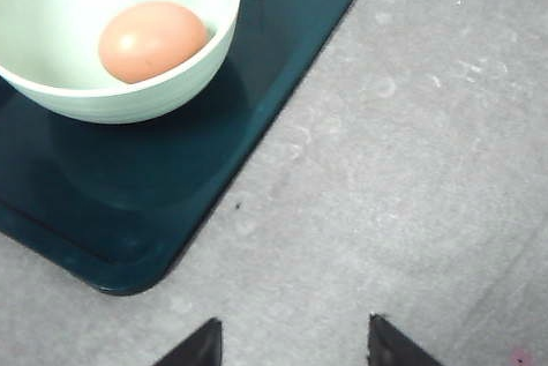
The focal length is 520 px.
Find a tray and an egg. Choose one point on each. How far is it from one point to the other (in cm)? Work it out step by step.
Tray: pixel (111, 201), depth: about 27.4 cm
Egg: pixel (154, 36), depth: about 27.0 cm
Gap across the image: about 8.8 cm
Depth gap = 27.4 - 27.0 = 0.4 cm
Straight-line distance = sqrt(gap across the image^2 + depth gap^2) = sqrt(8.8^2 + 0.4^2) = 8.8 cm
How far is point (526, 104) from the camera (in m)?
0.312
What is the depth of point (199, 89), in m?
0.270
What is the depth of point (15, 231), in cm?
26.1
